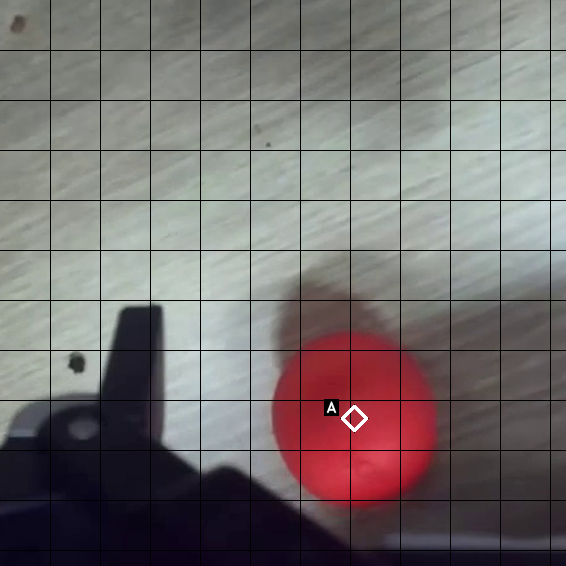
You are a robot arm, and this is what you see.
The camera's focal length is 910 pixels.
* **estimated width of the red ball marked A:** 0.04 m
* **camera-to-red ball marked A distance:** 0.21 m
